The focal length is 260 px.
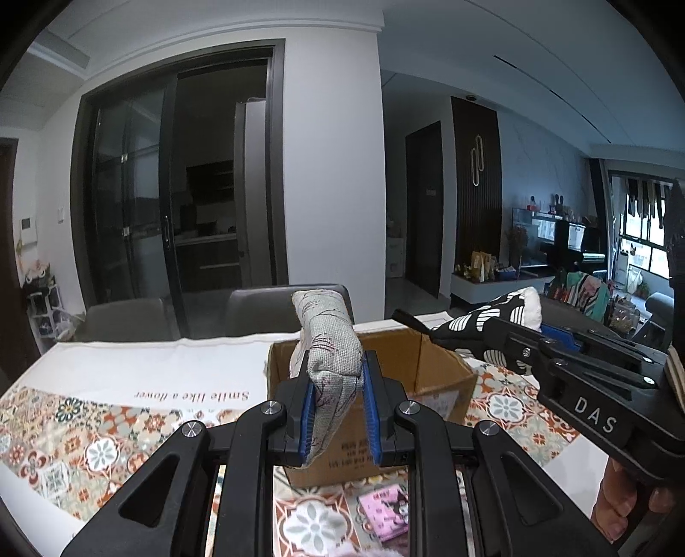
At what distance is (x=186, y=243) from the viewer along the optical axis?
2.946 m

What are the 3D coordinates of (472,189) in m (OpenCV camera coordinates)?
(1.366, -1.044, 2.308)

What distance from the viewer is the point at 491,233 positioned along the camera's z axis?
2.499 metres

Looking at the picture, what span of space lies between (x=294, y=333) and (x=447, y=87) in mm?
2651

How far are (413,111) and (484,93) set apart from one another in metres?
1.063

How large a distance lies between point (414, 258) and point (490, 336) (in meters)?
3.500

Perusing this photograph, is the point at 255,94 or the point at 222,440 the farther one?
the point at 255,94

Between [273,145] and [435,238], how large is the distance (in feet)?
7.298

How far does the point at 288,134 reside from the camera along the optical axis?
1233 mm

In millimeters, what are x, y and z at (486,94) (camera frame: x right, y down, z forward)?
(1498, -2007, 1800)

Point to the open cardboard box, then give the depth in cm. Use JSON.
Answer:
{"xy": [441, 376], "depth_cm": 33.6}

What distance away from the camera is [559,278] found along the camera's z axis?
1076mm

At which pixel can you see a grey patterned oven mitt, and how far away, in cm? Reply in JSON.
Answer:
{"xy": [327, 342], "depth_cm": 9.6}

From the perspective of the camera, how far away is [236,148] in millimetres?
1421

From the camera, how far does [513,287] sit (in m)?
2.282

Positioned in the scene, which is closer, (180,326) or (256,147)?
(256,147)

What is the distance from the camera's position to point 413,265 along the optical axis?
3.489 meters

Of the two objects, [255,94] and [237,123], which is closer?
[237,123]

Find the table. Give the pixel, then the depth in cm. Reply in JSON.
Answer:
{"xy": [141, 369], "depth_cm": 49.5}

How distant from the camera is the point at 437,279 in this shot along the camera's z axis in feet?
9.648
